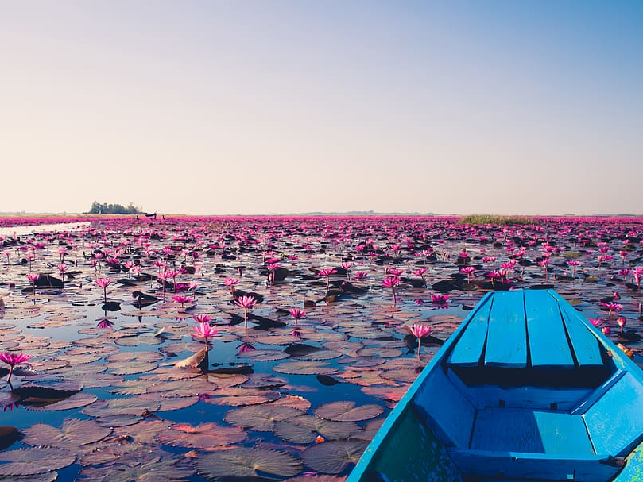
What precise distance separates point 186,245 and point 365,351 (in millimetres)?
10888

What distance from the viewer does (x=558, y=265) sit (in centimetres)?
1025

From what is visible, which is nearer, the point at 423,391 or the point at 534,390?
the point at 423,391

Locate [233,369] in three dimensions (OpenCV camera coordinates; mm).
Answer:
(-659, 961, 3581)

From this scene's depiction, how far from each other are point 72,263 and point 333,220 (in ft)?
97.5

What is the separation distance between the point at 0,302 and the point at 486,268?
27.2 feet

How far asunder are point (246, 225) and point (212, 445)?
1016 inches

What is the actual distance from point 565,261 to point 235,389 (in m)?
9.25

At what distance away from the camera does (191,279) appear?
333 inches

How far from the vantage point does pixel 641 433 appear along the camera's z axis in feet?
6.76

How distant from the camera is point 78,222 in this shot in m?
39.0

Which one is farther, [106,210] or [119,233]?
[106,210]

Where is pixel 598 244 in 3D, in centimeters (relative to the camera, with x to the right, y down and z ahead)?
(836, 10, 1476)

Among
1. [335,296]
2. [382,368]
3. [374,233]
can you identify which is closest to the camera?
[382,368]

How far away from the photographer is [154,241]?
16.6 meters

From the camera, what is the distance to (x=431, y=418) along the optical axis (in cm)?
222

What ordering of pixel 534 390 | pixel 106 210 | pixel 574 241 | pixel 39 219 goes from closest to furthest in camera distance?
pixel 534 390, pixel 574 241, pixel 39 219, pixel 106 210

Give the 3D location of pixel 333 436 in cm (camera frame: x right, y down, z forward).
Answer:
(6, 104, 257)

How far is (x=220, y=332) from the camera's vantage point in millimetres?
4827

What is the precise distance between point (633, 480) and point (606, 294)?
18.7 feet

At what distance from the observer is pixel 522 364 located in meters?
2.99

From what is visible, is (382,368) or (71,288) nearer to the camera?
(382,368)

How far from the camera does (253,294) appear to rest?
257 inches
